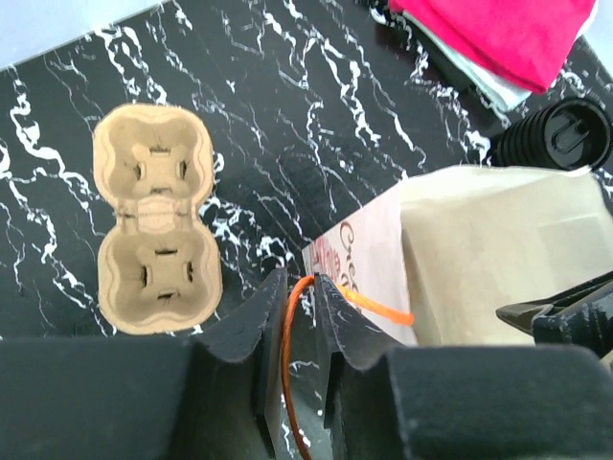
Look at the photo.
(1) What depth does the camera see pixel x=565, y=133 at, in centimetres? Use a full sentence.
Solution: Pixel x=565, y=133 is at a depth of 43 centimetres.
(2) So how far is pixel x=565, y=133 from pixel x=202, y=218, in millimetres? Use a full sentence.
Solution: As the crow flies, pixel x=565, y=133 to pixel x=202, y=218 is 434 millimetres.
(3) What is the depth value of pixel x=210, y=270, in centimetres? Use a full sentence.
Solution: Pixel x=210, y=270 appears at a camera distance of 35 centimetres.
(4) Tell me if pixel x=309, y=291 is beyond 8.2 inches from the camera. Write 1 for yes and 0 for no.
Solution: 1
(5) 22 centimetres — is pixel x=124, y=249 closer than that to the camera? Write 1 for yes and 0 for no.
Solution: 0
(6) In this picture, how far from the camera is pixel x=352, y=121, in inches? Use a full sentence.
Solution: The z-distance from the camera to pixel x=352, y=121 is 19 inches.
